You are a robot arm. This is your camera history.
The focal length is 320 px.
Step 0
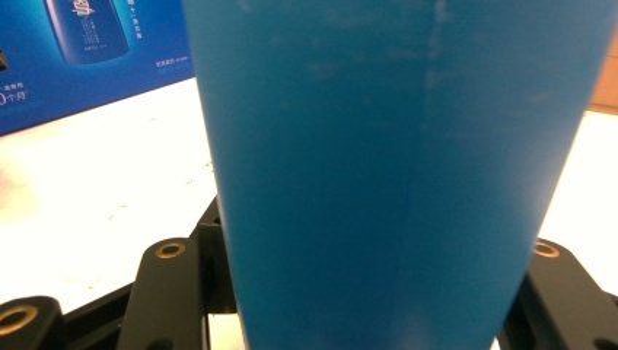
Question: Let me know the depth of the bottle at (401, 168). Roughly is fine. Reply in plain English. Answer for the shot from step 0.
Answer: Measured from the camera, the bottle at (401, 168) is 0.04 metres away.

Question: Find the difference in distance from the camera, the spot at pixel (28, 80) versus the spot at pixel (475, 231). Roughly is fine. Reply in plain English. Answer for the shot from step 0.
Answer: Relative to the spot at pixel (475, 231), the spot at pixel (28, 80) is further back by 0.24 metres.

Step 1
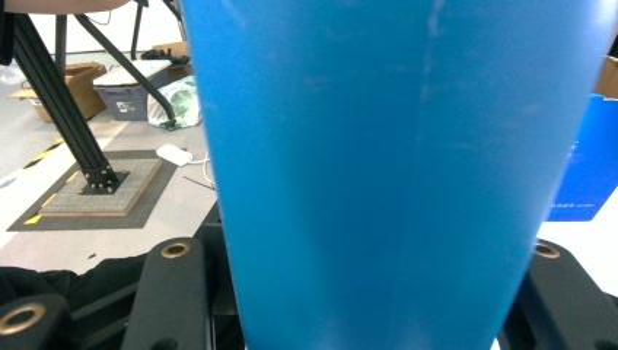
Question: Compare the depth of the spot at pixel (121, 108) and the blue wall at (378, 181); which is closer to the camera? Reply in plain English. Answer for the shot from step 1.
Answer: Of the spot at pixel (121, 108) and the blue wall at (378, 181), the lower depth value goes to the blue wall at (378, 181).

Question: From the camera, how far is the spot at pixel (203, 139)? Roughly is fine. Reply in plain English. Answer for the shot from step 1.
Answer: The depth of the spot at pixel (203, 139) is 2.09 metres.

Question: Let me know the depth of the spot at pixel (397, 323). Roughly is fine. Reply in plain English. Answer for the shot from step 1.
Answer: The spot at pixel (397, 323) lies at roughly 0.06 metres from the camera.

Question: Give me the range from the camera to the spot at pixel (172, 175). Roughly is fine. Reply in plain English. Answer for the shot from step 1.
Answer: The distance from the camera to the spot at pixel (172, 175) is 1.74 metres.

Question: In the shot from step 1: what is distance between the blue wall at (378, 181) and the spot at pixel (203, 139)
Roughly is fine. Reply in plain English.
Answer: Measured point to point, the blue wall at (378, 181) and the spot at pixel (203, 139) are 2.17 metres apart.

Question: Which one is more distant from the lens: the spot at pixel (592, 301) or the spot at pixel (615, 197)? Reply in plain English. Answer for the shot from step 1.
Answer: Between the spot at pixel (592, 301) and the spot at pixel (615, 197), the more distant from the lens is the spot at pixel (615, 197).

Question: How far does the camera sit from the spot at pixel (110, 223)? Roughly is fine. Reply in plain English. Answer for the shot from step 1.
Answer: The distance from the camera to the spot at pixel (110, 223) is 1.45 metres.

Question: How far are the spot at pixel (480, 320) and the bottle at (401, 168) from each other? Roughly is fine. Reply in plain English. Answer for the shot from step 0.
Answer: The estimated distance from the bottle at (401, 168) to the spot at pixel (480, 320) is 0.04 metres.

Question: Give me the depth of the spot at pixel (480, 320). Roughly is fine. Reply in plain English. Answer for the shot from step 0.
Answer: The photo places the spot at pixel (480, 320) at a depth of 0.06 metres.

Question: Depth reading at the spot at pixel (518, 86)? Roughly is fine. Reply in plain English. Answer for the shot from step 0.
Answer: The camera sees the spot at pixel (518, 86) at a depth of 0.04 metres.

